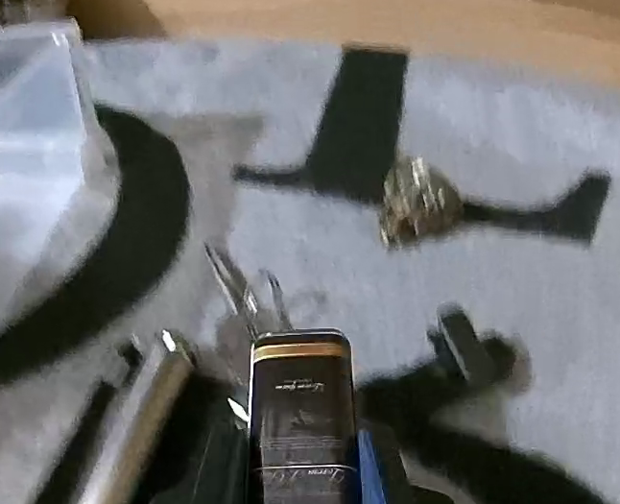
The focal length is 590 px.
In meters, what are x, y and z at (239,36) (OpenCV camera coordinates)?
(-0.051, -0.159, 0.413)

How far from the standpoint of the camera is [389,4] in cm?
38.0

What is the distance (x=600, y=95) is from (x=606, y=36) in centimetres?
10.6

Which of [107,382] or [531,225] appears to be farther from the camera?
[531,225]

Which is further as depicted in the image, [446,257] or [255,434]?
[446,257]

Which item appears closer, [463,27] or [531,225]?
[531,225]

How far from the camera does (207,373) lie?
0.615 feet

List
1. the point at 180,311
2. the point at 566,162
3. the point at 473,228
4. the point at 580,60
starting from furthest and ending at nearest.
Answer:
1. the point at 580,60
2. the point at 566,162
3. the point at 473,228
4. the point at 180,311

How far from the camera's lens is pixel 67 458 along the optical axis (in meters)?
0.16

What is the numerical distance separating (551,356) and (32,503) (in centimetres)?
17.6

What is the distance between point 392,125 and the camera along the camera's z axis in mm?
295

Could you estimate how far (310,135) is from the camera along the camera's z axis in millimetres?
289

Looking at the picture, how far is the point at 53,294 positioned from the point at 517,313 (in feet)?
0.57

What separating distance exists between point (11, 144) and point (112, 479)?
192 mm

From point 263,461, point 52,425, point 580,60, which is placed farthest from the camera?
point 580,60

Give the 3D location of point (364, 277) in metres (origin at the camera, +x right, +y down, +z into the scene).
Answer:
(0.020, 0.010, 0.220)

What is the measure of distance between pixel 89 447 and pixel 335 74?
9.66 inches

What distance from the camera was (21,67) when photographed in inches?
9.25

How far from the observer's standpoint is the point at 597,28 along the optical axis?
35.5cm

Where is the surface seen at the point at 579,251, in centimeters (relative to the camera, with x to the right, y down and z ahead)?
(11.2, -0.2, 23.0)

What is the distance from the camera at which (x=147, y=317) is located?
206mm

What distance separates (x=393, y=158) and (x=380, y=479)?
200 millimetres

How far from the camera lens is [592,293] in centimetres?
21.3
